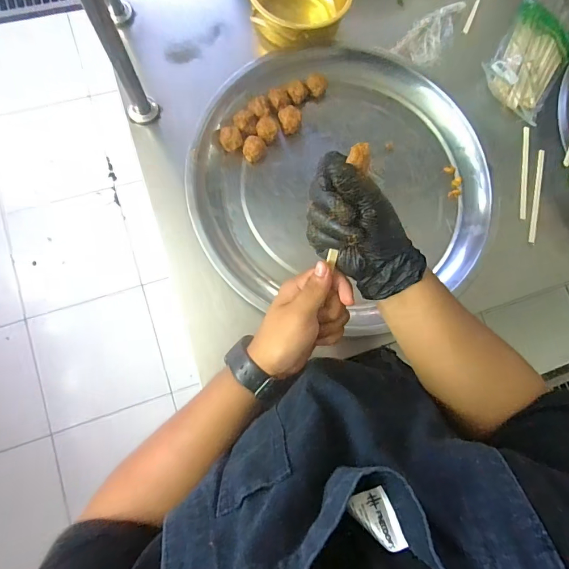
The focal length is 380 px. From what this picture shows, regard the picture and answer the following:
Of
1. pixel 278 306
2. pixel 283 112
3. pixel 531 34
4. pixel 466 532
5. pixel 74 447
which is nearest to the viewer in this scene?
pixel 466 532

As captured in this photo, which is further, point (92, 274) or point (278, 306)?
point (92, 274)

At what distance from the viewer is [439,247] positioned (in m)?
0.624

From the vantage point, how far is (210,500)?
26.2cm

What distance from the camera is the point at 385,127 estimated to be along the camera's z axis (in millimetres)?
663

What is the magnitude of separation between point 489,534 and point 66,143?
179.2 centimetres

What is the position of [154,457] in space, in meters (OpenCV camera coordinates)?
(-0.119, 0.158, 0.358)

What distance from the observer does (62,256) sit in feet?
4.823

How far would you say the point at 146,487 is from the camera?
13.64 inches

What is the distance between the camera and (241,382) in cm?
36.2

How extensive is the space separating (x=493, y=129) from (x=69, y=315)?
1434 mm

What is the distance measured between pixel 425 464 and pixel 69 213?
1.570 m

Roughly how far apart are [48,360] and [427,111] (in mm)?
1435

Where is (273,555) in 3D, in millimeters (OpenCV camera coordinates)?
(-6, 144, 205)

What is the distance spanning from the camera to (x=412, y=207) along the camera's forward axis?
0.633m

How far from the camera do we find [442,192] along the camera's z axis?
0.638 meters

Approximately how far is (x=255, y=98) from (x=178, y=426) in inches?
20.02

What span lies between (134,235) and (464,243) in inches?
48.77

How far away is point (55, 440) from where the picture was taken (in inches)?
53.54

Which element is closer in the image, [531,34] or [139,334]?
[531,34]

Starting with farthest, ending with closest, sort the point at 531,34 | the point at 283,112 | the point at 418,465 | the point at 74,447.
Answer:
the point at 74,447 → the point at 531,34 → the point at 283,112 → the point at 418,465

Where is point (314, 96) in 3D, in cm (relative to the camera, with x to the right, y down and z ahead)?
(5.2, -32.2, 64.6)
